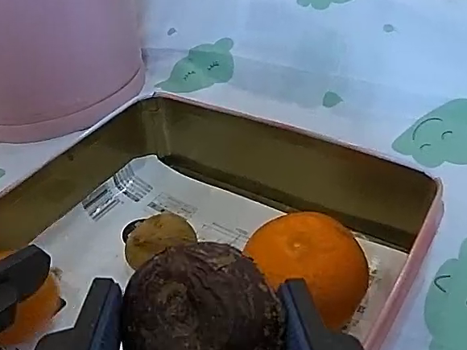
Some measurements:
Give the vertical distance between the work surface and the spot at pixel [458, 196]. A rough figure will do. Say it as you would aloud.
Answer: Zero centimetres.
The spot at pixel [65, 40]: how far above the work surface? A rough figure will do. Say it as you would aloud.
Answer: Six centimetres.
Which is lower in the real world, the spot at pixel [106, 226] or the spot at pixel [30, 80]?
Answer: The spot at pixel [106, 226].
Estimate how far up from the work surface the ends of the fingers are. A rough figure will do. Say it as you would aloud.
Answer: Five centimetres.
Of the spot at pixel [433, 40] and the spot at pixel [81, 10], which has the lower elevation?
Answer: The spot at pixel [433, 40].
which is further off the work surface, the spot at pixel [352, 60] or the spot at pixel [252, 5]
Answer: The spot at pixel [252, 5].
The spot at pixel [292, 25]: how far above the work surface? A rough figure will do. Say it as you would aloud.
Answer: Three centimetres.
